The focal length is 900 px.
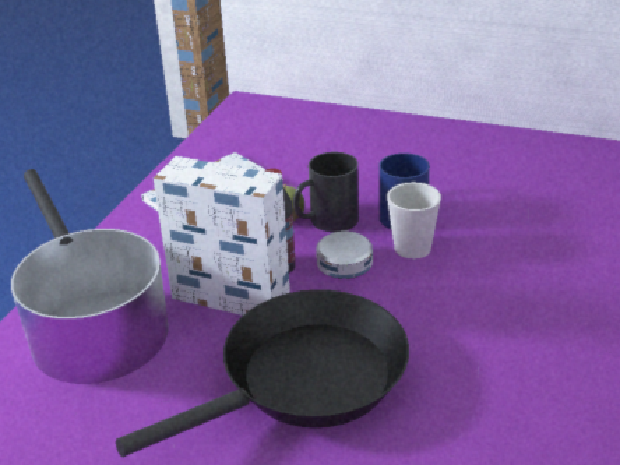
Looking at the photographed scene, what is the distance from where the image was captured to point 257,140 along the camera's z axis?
1729 mm

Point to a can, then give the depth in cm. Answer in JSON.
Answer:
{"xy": [344, 254], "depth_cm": 134.9}

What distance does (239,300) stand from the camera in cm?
128.2

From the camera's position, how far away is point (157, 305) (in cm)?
120.7

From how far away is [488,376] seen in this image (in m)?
1.178

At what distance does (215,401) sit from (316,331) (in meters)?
0.219

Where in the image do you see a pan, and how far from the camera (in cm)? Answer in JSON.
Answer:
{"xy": [300, 365], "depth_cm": 120.1}

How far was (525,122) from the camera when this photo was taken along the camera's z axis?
171.6 centimetres

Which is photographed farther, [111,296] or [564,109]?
[564,109]

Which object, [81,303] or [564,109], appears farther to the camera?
[564,109]

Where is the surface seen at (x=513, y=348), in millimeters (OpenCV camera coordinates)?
(270, 154, 1220)

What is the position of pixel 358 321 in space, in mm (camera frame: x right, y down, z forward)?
(66, 123, 1250)

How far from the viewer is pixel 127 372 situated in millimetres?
1202

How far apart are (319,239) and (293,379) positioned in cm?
32.3

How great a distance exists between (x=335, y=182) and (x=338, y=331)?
0.867ft

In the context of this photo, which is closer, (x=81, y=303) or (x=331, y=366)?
(x=331, y=366)

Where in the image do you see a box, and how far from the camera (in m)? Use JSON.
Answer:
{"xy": [222, 233], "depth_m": 1.223}

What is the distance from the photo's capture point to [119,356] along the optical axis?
3.872 ft

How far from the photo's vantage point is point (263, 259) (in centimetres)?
122.0

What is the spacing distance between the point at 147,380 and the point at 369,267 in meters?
0.378

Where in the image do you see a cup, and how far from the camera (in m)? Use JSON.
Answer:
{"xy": [414, 222], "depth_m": 1.345}
